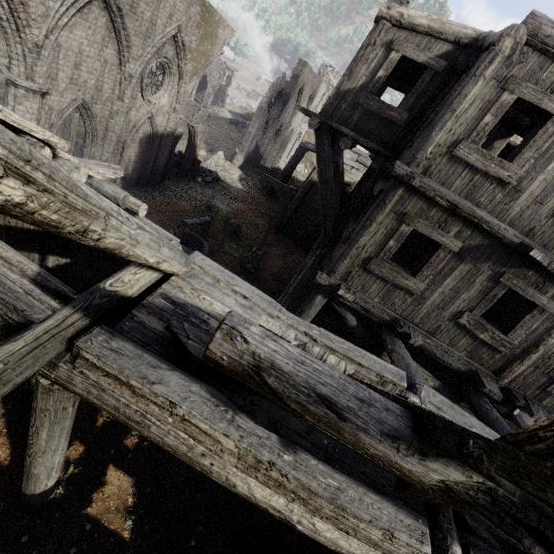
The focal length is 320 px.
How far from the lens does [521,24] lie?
5.76m

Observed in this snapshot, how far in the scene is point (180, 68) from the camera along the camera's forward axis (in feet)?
52.7

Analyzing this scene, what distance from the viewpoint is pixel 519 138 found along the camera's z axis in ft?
39.0

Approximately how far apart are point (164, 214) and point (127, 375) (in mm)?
15501

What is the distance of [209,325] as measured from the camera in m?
4.54

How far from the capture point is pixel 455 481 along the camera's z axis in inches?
44.9

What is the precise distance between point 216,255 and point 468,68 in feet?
40.6

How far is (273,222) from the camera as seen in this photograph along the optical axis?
52.1 ft

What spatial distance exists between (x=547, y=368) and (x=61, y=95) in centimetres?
1698

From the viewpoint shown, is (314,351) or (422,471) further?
(314,351)

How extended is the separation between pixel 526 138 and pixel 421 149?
1888mm

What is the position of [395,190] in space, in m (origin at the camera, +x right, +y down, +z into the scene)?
(2.43, -1.76, 6.92)

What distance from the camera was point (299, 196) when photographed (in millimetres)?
21682

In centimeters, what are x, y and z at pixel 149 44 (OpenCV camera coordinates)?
(-532, -957, 1361)

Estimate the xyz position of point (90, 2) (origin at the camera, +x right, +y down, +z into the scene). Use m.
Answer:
(-6.27, -9.12, 10.93)

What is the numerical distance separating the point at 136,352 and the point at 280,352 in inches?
111

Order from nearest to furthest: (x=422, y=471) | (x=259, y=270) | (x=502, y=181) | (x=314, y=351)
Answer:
(x=422, y=471) → (x=314, y=351) → (x=502, y=181) → (x=259, y=270)

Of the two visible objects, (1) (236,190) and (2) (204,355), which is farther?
(1) (236,190)

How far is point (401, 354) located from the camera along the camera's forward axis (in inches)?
264

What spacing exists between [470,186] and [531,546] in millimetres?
6848

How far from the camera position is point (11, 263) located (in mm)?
3629

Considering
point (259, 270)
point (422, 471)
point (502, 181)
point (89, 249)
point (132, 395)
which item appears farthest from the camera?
point (259, 270)

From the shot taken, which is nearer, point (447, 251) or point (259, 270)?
point (447, 251)
